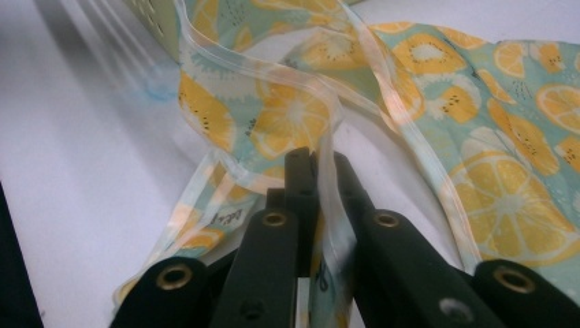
Tell me how far into the scene the surface at 33,265 sits, measured from the camera. I need it in centimetres. Answer: 12.3 cm from the camera.
Any idea how far the surface at 160,125 is from the translucent-edged handle strap @ 334,181, in centimetres? Answer: Best guess: 12.3 cm.
Is the surface at 115,56 or is the translucent-edged handle strap @ 334,181 the farther one from the camera? Answer: I'd go with the surface at 115,56.
